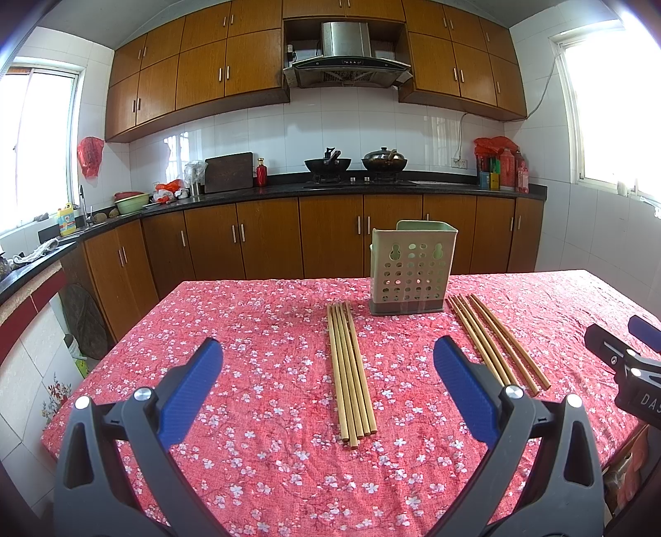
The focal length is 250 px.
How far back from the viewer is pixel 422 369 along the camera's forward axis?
0.280m

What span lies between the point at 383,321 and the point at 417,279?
0.085 m

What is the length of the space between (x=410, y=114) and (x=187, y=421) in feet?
7.375

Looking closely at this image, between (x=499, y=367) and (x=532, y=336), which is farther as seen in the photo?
(x=532, y=336)

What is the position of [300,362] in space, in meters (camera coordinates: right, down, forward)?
(-0.036, 0.117, 0.307)

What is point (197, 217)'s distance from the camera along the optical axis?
1416mm

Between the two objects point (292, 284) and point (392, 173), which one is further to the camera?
point (392, 173)

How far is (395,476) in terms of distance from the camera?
6.13 inches

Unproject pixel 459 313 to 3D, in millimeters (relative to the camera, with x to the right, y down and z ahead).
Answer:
(216, 73, 382)

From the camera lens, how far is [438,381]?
10.16 inches

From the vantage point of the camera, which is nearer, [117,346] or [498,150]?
[117,346]

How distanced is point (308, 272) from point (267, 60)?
1.487 meters

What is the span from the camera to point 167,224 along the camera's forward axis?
142.0 cm

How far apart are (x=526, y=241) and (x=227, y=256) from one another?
2212mm

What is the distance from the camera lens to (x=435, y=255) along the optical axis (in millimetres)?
364

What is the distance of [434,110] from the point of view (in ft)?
5.613

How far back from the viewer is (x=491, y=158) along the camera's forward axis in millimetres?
1701
